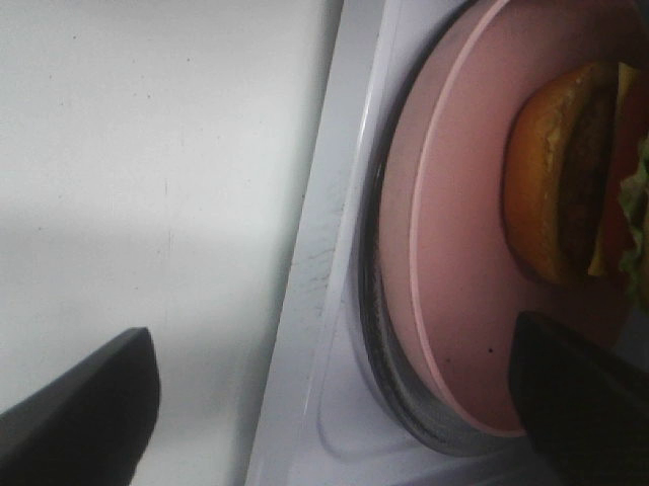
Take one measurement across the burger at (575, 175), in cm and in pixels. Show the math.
Physical size ≈ 10.2 cm
Endpoints: (575, 69), (575, 284)
Size in pixels = 284 - 69 = 215 px
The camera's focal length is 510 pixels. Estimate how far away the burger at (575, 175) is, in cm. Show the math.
Depth = focal length · physical size / size in pixels = 510 · 10.2 / 215 = 24.2 cm
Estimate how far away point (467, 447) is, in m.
0.261
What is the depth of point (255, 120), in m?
0.212
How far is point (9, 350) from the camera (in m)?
0.171
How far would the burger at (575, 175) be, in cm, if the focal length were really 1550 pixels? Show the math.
Depth = focal length · physical size / size in pixels = 1550 · 10.2 / 215 = 73.5 cm
